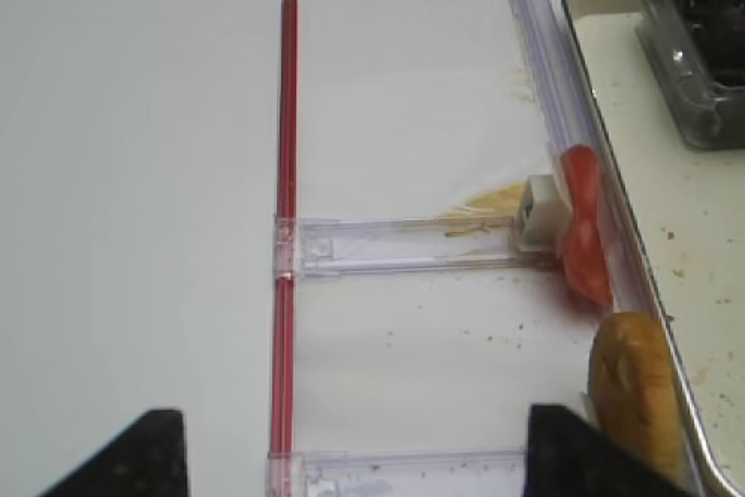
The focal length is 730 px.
How far should the end effector advance along its axis to be level with the tomato slice?
A) 39 cm
B) 23 cm
B

Tell me the distance from the viewpoint to the tray at <727, 226>.
A) 23 cm
B) 40 cm
C) 13 cm
D) 69 cm
B

Based on this wrist cam shot, is the tray at <727, 226> left of where the TCP is now?
A) Yes
B) No
B

